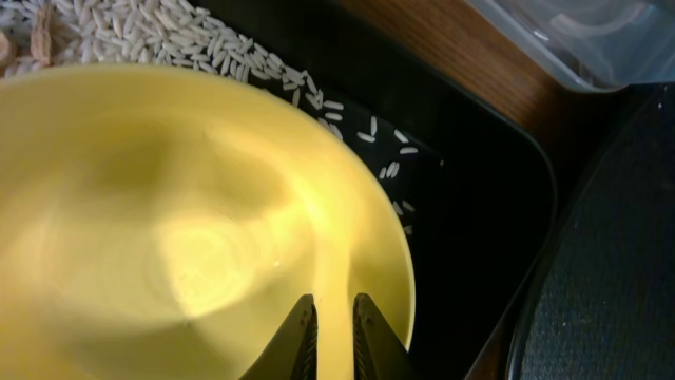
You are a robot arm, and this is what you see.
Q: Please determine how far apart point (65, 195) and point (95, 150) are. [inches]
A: 0.7 inches
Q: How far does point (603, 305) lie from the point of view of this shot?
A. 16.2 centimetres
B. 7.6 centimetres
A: A
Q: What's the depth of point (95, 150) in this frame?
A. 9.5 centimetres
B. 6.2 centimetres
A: A
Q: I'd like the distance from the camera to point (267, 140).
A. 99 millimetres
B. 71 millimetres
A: A
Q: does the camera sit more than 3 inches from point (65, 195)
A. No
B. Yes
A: B
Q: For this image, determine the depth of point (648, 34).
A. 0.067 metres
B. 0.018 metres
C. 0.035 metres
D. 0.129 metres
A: D
